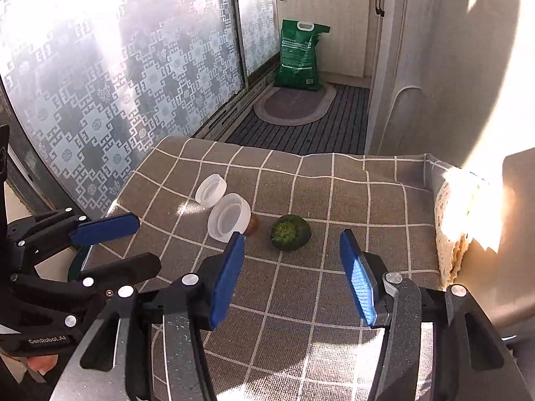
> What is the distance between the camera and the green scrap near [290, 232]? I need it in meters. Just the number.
0.157
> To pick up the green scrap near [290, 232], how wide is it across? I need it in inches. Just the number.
1.2
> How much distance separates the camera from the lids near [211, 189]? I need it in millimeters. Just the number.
197
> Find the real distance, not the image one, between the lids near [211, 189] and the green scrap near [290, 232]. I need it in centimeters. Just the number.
8.6
